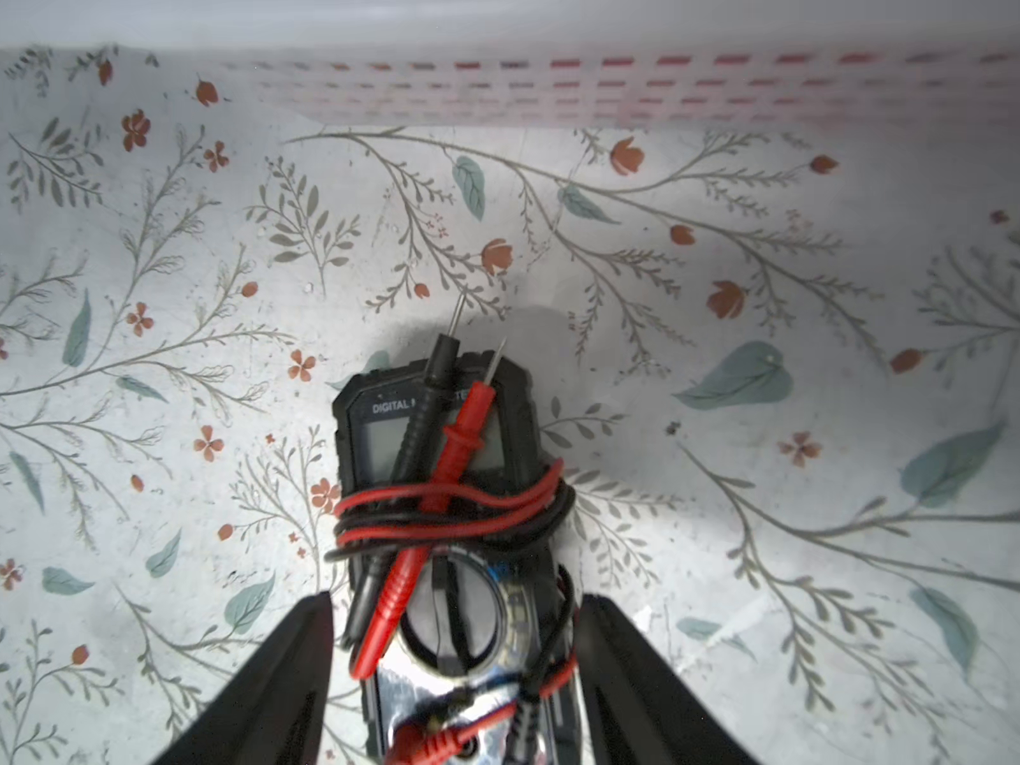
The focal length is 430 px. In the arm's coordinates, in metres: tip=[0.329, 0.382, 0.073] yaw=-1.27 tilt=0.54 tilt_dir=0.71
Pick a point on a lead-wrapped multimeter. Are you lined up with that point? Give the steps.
Lead-wrapped multimeter: at (484, 604)
Spot straight below the gripper: (486, 566)
Error right in the picture ≈ -0.002 m
Error up in the picture ≈ -0.012 m
Picture right, in the arm's axes = (cos(yaw), sin(yaw)) = (cos(-1.27), sin(-1.27)) = (0.296, -0.955)
Picture up, in the arm's axes = (-sin(yaw), cos(yaw)) = (0.955, 0.296)
Move = error right · picture right + error up · picture up = -0.002 · (0.296, -0.955) + (-0.012) · (0.955, 0.296) = (-0.012, -0.002) m
New position = tip + move = (0.329, 0.382) + (-0.012, -0.002) = (0.317, 0.380) m
Distance to move = √((-0.012)² + (-0.002)²) = 0.012 m
Lined up (within 0.02 m)? 0.012 < 0.02, so yes
